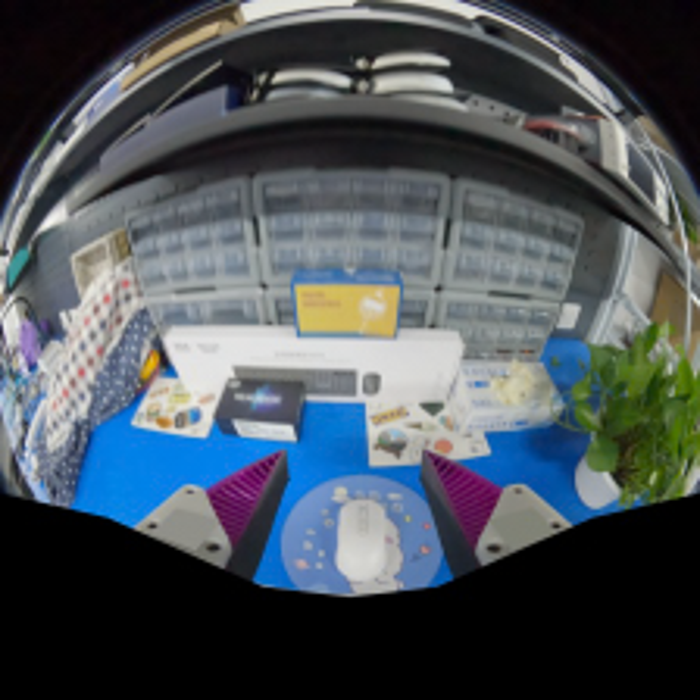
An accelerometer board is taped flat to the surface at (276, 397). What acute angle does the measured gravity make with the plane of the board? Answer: 87 degrees.
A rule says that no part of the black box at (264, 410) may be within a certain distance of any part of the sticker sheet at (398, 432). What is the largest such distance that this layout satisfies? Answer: 11 centimeters.
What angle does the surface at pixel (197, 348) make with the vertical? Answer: 3 degrees.
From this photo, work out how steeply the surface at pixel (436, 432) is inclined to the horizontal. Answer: 1 degree.
